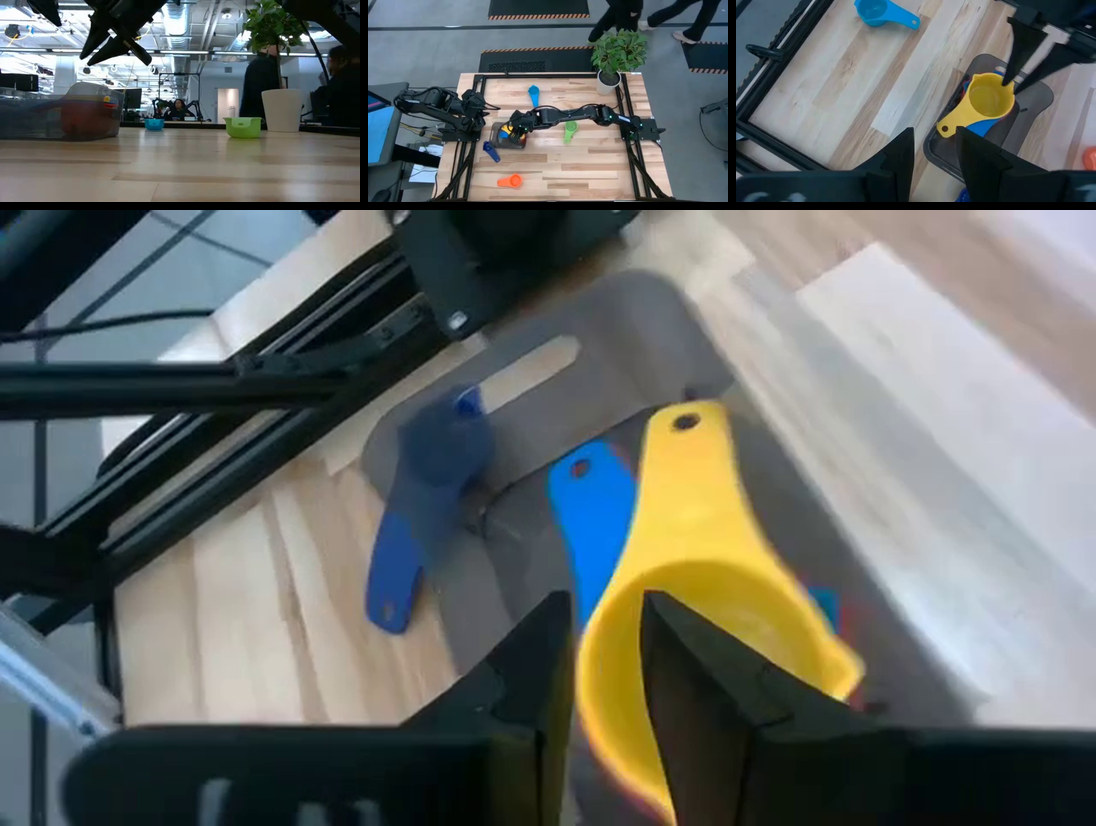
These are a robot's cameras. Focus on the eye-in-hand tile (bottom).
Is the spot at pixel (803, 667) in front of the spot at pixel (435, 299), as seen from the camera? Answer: yes
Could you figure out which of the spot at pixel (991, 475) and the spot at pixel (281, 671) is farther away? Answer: Between the spot at pixel (281, 671) and the spot at pixel (991, 475), the one that lies farther from the camera is the spot at pixel (281, 671).
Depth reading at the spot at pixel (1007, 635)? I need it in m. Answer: From the lens, the spot at pixel (1007, 635) is about 0.194 metres away.
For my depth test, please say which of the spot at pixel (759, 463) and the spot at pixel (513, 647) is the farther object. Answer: Comparing how far the spot at pixel (759, 463) and the spot at pixel (513, 647) are from the camera, the farther is the spot at pixel (759, 463).
